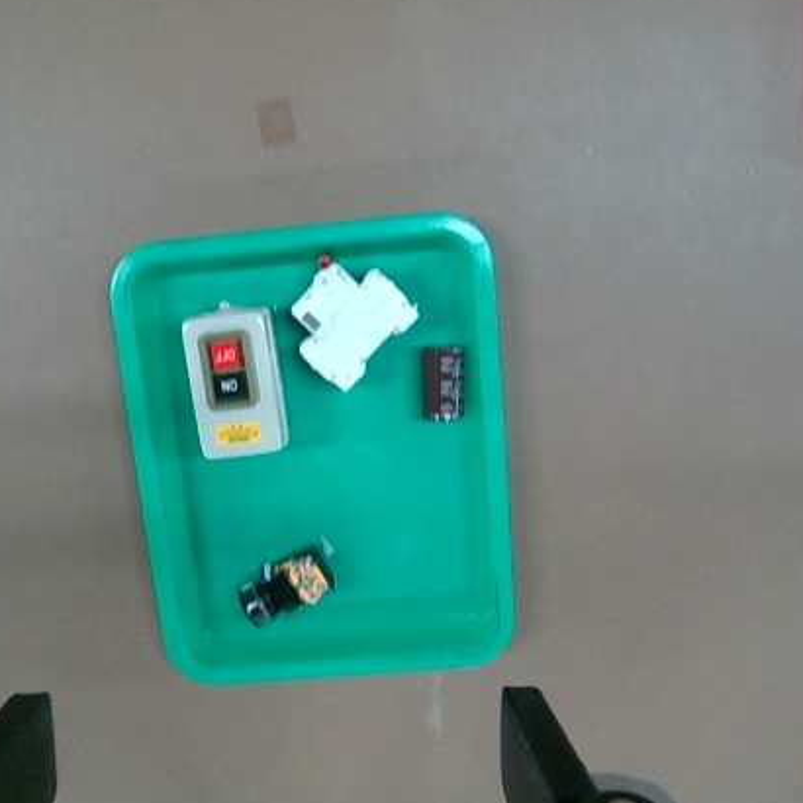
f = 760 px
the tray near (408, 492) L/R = Right
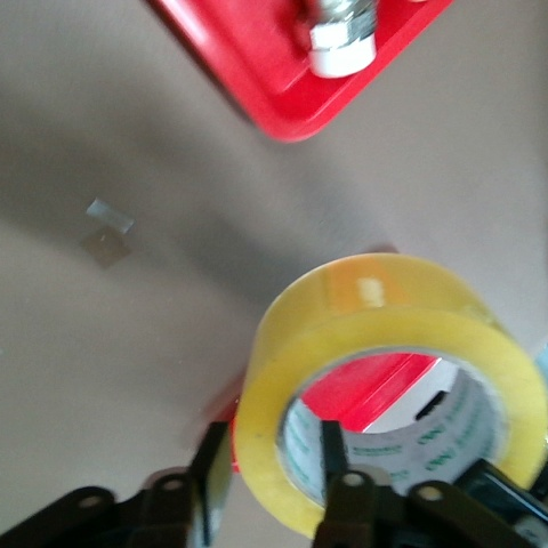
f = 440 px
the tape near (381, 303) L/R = Right
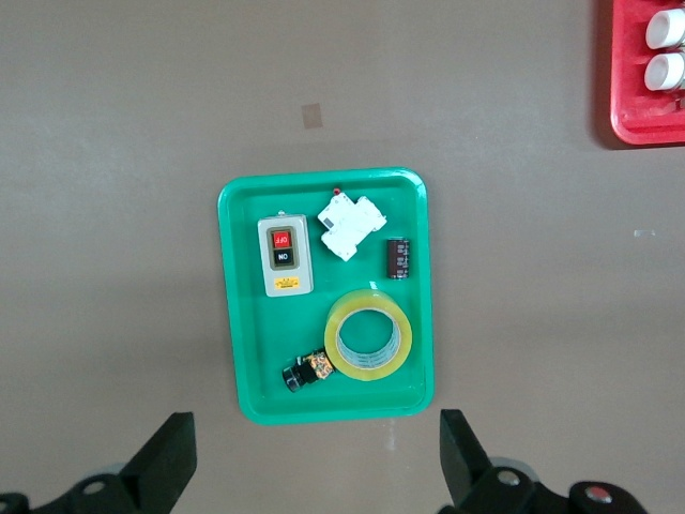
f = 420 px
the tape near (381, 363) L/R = Right
